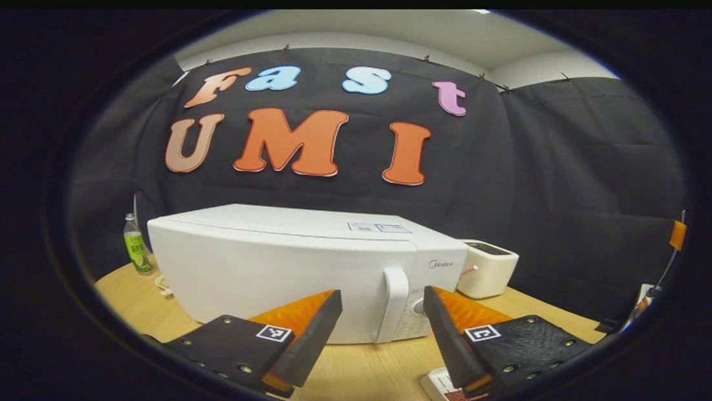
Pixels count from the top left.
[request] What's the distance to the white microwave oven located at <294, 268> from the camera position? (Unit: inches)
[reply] Estimated at 6.8 inches.
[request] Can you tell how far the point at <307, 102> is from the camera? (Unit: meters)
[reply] About 0.631 meters.
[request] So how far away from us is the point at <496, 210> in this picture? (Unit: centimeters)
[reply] I'd say 63.3 centimeters.
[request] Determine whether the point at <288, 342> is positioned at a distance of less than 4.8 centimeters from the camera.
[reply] No.
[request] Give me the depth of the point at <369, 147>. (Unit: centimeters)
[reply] Estimated at 62.6 centimeters.
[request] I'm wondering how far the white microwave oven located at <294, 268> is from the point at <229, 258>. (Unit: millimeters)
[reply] Looks like 67 millimeters.
